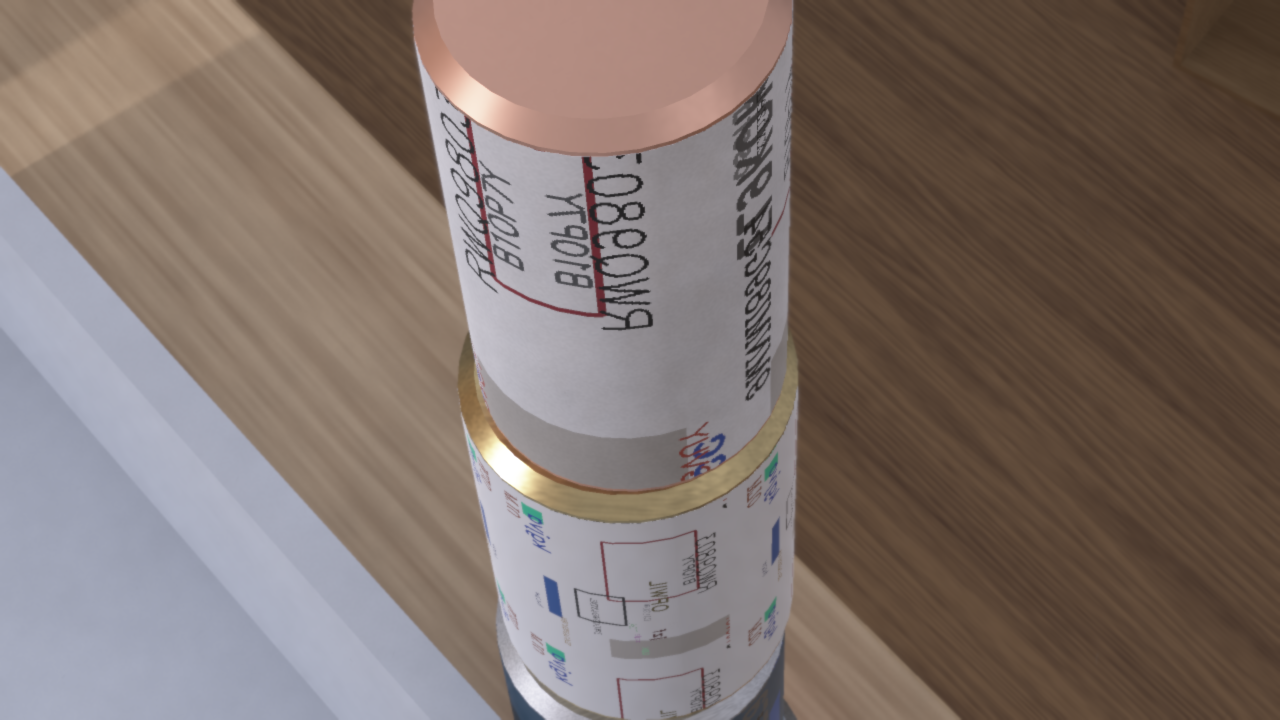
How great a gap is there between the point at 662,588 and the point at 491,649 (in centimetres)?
24.5

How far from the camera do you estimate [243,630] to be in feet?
2.49

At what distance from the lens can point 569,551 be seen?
0.51 meters

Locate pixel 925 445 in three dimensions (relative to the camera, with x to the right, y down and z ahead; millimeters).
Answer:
(220, 66, 1811)

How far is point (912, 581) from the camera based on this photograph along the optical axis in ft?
5.74

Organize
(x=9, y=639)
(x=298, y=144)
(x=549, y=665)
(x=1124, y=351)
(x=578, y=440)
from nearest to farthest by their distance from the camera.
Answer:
1. (x=578, y=440)
2. (x=549, y=665)
3. (x=9, y=639)
4. (x=298, y=144)
5. (x=1124, y=351)

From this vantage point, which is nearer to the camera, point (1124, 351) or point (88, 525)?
point (88, 525)

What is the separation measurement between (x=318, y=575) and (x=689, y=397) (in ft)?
0.68

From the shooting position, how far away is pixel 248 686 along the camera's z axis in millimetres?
747

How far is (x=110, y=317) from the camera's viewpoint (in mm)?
684

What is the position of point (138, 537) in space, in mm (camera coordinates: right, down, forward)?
(-166, 59, 778)

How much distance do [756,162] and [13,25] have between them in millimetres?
566

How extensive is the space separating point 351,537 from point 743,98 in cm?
41.3

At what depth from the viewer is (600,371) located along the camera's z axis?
0.45m

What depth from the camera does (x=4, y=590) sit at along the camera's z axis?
77.0 centimetres

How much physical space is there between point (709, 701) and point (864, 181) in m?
1.40

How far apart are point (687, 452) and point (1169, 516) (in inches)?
53.28

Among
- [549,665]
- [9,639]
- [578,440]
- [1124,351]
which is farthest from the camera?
[1124,351]

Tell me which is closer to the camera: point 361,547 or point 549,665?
point 549,665

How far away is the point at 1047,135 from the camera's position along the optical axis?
1.97 m

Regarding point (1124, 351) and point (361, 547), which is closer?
point (361, 547)

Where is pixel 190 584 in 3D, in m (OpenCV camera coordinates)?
(-0.147, 0.073, 0.768)

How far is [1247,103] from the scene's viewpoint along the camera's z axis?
1.97m
